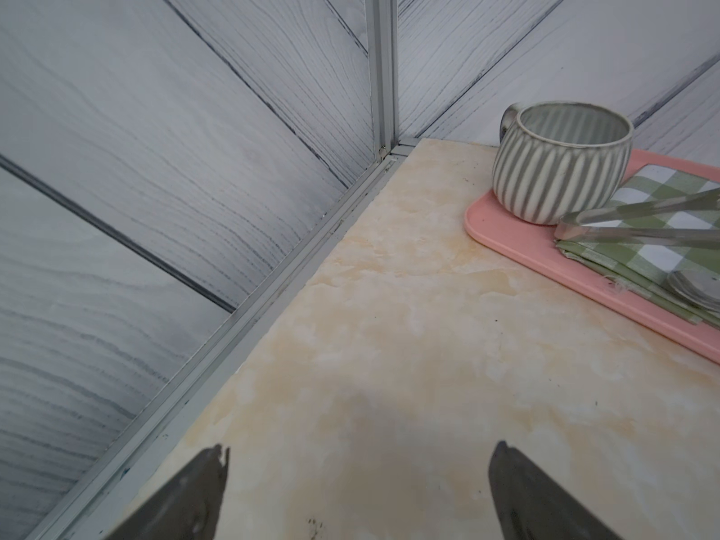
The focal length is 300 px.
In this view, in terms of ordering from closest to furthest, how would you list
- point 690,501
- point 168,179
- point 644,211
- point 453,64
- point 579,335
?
point 690,501, point 579,335, point 168,179, point 644,211, point 453,64

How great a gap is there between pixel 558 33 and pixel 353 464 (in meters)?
0.459

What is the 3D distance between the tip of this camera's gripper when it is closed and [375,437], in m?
0.104

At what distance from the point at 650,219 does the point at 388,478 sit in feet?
0.967

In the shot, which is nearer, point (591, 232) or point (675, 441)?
point (675, 441)

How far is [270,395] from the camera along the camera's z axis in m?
0.210

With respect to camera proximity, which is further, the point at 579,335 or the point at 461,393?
the point at 579,335

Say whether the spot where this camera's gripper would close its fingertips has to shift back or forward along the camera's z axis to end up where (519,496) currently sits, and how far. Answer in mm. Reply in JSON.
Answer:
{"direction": "back", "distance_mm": 17}

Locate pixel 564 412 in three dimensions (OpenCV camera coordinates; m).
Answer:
(0.125, 0.082, 0.188)

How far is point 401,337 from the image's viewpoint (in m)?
0.231

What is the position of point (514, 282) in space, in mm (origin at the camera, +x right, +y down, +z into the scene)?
(128, 11, 257)

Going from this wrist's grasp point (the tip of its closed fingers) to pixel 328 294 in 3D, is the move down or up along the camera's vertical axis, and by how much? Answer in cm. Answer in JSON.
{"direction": "up", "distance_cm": 3.3}

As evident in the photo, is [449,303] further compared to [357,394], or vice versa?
[449,303]

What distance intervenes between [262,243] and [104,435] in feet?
0.714

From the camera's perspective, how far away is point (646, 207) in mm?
266

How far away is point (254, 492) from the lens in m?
0.170

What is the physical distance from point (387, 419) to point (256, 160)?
0.264 meters

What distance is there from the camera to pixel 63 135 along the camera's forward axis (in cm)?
18.6

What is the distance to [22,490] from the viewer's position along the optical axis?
0.205m

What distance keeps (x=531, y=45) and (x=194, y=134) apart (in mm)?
388

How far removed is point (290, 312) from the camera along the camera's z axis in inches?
10.22

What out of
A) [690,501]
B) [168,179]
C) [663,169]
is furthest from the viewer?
[663,169]

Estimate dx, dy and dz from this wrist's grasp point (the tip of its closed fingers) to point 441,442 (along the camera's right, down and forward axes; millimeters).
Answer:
(53, 43, 89)

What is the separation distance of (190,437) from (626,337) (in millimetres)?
308

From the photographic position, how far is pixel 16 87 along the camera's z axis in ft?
0.545

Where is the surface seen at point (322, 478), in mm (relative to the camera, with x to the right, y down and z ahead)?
(-23, 116, 173)

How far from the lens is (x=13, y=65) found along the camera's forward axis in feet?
0.536
